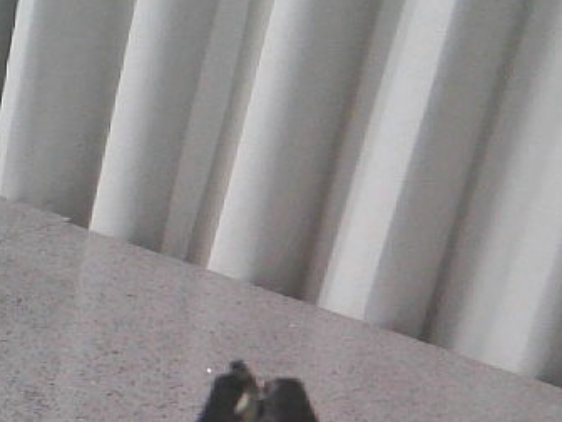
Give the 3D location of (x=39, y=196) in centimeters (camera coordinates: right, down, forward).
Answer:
(-23.2, -1.4, 78.4)

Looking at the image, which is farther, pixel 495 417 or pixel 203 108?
pixel 203 108

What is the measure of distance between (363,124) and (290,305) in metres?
0.165

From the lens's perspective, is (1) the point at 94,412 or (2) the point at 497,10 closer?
(1) the point at 94,412

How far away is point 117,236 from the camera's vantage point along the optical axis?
755 millimetres

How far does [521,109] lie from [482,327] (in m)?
0.183

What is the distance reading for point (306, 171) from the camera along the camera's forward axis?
0.708 meters

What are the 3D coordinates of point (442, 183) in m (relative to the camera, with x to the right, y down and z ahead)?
(0.133, -0.023, 0.679)

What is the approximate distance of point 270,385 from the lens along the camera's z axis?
107 millimetres

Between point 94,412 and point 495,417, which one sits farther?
point 495,417

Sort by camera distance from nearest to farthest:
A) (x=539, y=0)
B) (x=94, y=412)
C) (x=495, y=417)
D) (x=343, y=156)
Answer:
(x=94, y=412), (x=495, y=417), (x=539, y=0), (x=343, y=156)

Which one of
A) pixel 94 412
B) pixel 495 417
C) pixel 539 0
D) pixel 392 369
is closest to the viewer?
pixel 94 412

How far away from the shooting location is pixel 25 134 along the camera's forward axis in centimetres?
76.5

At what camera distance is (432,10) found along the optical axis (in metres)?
0.649

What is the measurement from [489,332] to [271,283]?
0.190 meters

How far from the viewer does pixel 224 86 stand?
28.80 inches

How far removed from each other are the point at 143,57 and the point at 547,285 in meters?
0.391

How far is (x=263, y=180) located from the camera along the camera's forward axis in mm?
703

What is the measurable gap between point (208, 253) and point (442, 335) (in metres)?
0.220

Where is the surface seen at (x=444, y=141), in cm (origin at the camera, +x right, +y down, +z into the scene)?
(13.3, -5.7, 66.9)

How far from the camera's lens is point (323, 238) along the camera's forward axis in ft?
2.370

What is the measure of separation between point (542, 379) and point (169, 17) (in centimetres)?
43.6

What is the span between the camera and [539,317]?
26.12 inches
